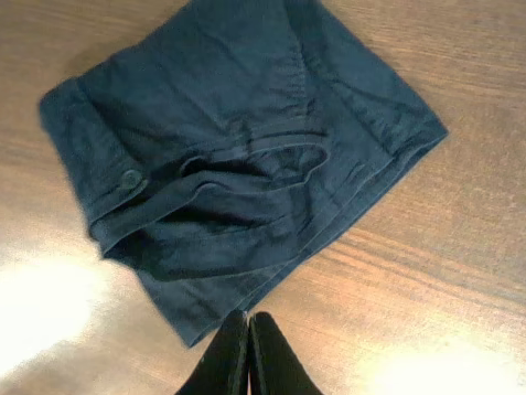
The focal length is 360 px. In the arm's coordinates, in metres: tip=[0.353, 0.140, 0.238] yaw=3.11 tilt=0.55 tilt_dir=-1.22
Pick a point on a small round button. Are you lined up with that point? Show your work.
Small round button: at (129, 180)
Spot straight below the gripper: (308, 255)
Offset right in the picture: about -0.160 m
Offset up in the picture: about 0.069 m
Picture right, in the arm's axes = (cos(yaw), sin(yaw)) = (cos(3.11), sin(3.11)) = (-1.000, 0.032)
Picture up, in the arm's axes = (-sin(yaw), cos(yaw)) = (-0.032, -1.000)
Move = offset right * picture right + offset up * picture up = -0.160 * (-1.000, 0.032) + 0.069 * (-0.032, -1.000) = (0.158, -0.074) m
Goal = tip + move = (0.353, 0.140) + (0.158, -0.074) = (0.511, 0.066) m
Length of the move = sqrt(0.158^2 + (-0.074)^2) = 0.174 m
Lined up (within 0.02 m)? 0.174 >= 0.02, so no
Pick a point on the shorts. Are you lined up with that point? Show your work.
Shorts: at (228, 166)
Spot straight below the gripper: (308, 255)
Offset right in the picture: about -0.074 m
Offset up in the picture: about 0.085 m
Picture right, in the arm's axes = (cos(yaw), sin(yaw)) = (cos(3.11), sin(3.11)) = (-1.000, 0.032)
Picture up, in the arm's axes = (-sin(yaw), cos(yaw)) = (-0.032, -1.000)
Move = offset right * picture right + offset up * picture up = -0.074 * (-1.000, 0.032) + 0.085 * (-0.032, -1.000) = (0.071, -0.087) m
Goal = tip + move = (0.353, 0.140) + (0.071, -0.087) = (0.424, 0.053) m
Length of the move = sqrt(0.071^2 + (-0.087)^2) = 0.112 m
Lined up (within 0.02 m)? 0.112 >= 0.02, so no
